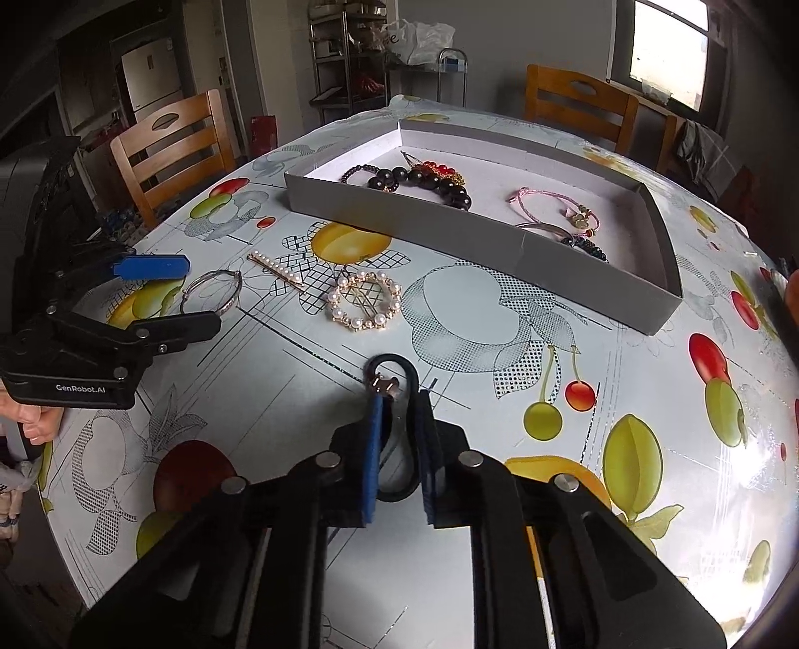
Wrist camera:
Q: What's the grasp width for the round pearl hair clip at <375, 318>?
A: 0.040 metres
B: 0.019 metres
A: A: 0.040 metres
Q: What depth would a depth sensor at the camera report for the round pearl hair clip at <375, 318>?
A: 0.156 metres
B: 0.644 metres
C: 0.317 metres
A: A: 0.156 metres
